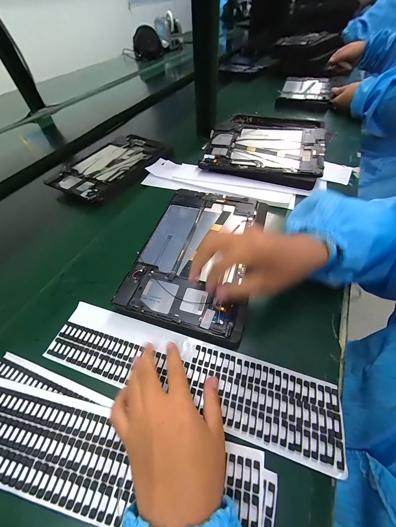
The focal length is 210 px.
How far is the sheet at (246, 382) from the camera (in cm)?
22.6
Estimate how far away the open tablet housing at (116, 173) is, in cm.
46.9
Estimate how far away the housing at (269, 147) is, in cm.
45.1
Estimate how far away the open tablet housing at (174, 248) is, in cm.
29.9
